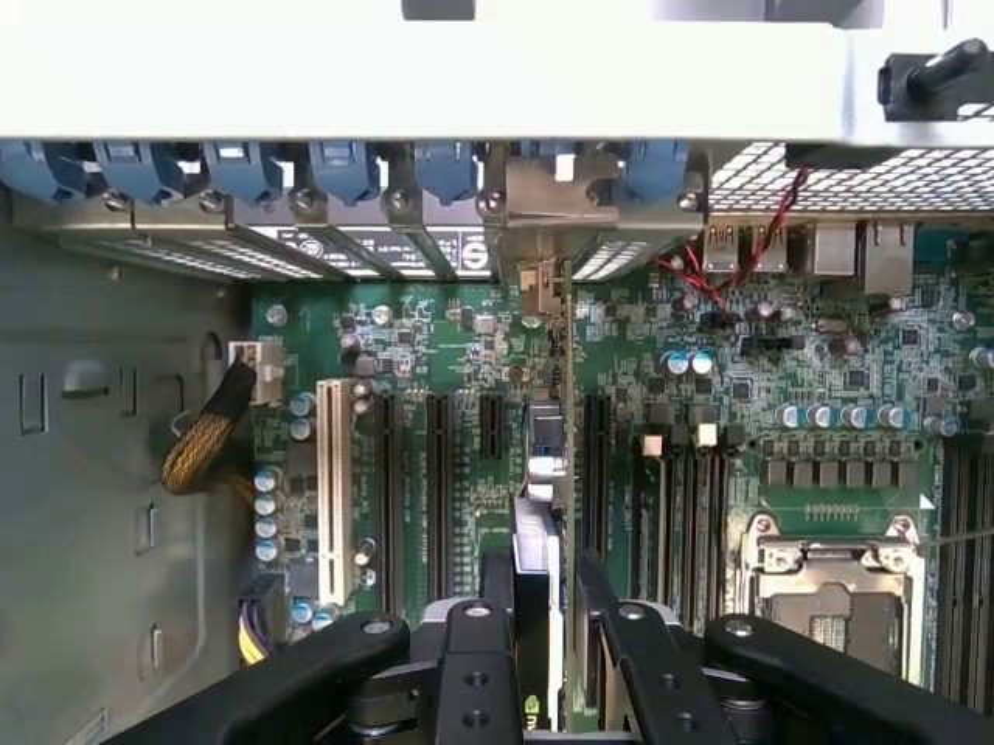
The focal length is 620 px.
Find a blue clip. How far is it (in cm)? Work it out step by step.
Pixel: (344, 163)
Edges: (314, 175), (375, 169)
Apparent size = √((375 - 314)² + (175 - 169)²) = 61 px
Physical size ≈ 1.2 cm
Depth = focal length × physical size / apparent size = 620 × 1.2 / 61 = 12.2 cm
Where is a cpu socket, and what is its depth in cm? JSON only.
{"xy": [831, 582], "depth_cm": 24.0}
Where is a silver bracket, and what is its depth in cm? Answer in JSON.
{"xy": [552, 187], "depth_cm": 12.4}
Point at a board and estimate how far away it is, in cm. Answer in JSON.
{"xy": [730, 357], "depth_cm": 23.9}
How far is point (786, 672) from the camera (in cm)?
9.7
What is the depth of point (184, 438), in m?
0.17
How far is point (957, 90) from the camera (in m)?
0.09
